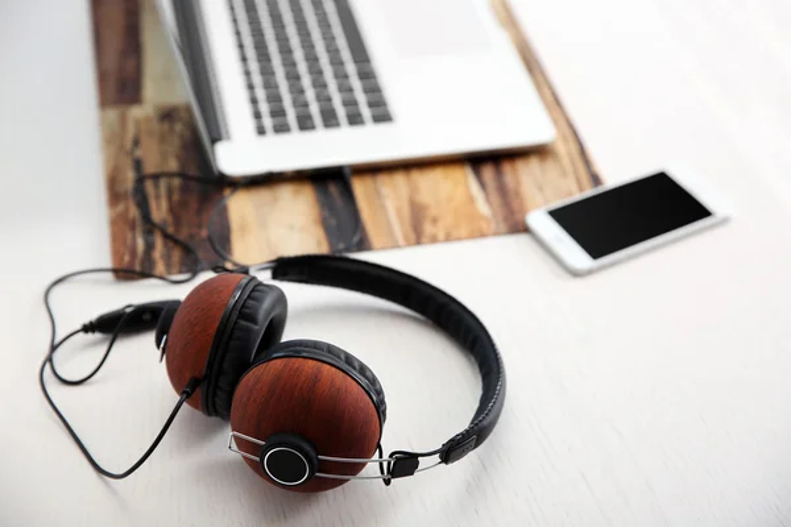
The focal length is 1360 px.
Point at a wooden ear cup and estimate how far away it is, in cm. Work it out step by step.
Pixel: (305, 419)
Edges: (234, 394), (376, 445)
Size in the image = √((376 − 234)² + (445 − 394)²) = 151 px
True size ≈ 7.5 cm
Distance from the camera = focal length × true size / size in the image = 1360 × 7.5 / 151 = 67.5 cm
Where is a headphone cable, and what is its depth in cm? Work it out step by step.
Pixel: (139, 273)
Edges: (62, 423), (244, 178)
Size in the image = √((244 − 62)² + (423 − 178)²) = 305 px
True size ≈ 18.8 cm
Distance from the camera = focal length × true size / size in the image = 1360 × 18.8 / 305 = 83.8 cm
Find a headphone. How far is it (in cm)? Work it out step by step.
Pixel: (298, 378)
Edges: (53, 343), (504, 398)
Size in the image = √((504 − 53)² + (398 − 343)²) = 454 px
True size ≈ 23.4 cm
Distance from the camera = focal length × true size / size in the image = 1360 × 23.4 / 454 = 70.1 cm
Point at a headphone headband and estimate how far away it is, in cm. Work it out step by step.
Pixel: (430, 311)
Edges: (298, 256), (501, 411)
Size in the image = √((501 − 298)² + (411 − 256)²) = 255 px
True size ≈ 15.0 cm
Distance from the camera = focal length × true size / size in the image = 1360 × 15.0 / 255 = 80.0 cm
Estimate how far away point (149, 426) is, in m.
0.74
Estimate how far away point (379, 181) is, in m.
0.89
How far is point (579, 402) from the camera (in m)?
0.77
